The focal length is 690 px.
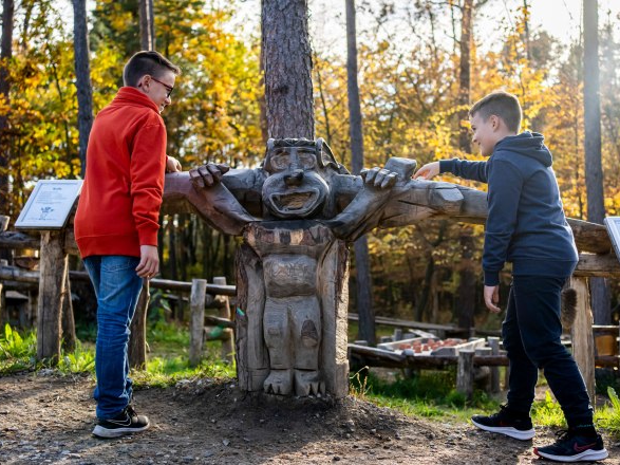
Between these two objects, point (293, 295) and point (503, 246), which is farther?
point (293, 295)

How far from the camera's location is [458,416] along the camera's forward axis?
23.9 feet

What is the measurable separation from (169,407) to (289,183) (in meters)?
1.84

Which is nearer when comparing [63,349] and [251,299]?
[251,299]

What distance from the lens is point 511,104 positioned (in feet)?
13.5

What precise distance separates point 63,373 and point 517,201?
4.20 m

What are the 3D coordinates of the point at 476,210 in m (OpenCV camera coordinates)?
(1.25, -0.16, 5.11)

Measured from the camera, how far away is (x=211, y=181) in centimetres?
488

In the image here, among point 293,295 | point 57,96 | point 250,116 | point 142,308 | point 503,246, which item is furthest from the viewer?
point 250,116

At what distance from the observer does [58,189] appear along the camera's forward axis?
6.53m

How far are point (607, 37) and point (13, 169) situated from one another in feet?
58.4

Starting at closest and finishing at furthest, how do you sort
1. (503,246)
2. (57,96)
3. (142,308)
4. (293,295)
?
(503,246) → (293,295) → (142,308) → (57,96)

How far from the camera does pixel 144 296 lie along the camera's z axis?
6739 millimetres

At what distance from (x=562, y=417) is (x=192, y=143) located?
15.3m

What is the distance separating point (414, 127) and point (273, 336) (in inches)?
458

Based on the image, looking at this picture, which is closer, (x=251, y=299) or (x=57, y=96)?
(x=251, y=299)

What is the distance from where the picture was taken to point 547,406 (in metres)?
5.82

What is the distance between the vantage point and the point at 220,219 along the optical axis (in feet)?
16.3

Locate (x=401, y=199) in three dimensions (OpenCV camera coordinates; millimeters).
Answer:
(672, -243, 5006)

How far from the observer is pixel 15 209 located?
560 inches

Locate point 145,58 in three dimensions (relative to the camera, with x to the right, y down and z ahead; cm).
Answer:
(-100, -106, 421)

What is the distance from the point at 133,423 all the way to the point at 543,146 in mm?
3030

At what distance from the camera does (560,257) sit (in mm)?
3852
